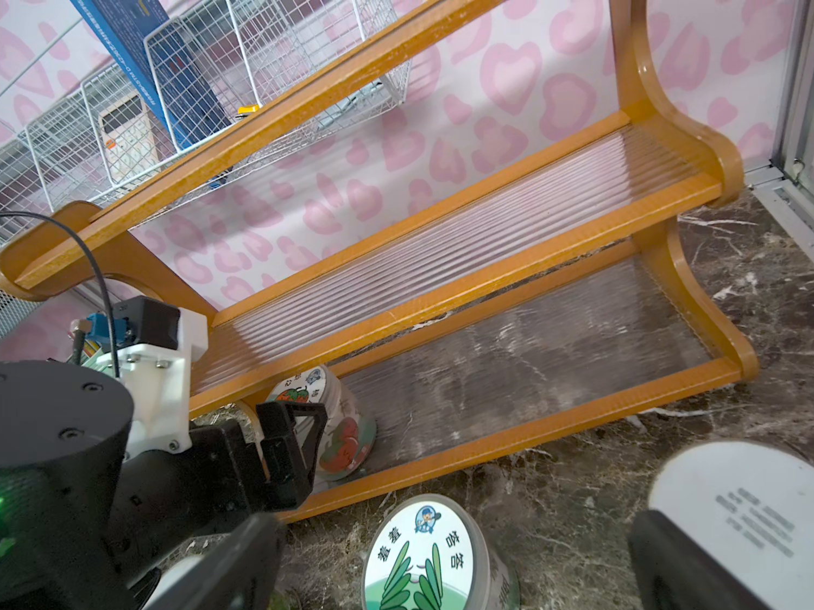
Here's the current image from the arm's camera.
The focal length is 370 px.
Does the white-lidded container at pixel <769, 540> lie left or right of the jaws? Right.
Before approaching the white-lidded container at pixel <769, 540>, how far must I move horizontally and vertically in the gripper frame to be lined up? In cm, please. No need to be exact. Right by 14cm; down by 6cm.
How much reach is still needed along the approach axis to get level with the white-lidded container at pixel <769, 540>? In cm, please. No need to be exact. Roughly 4cm.
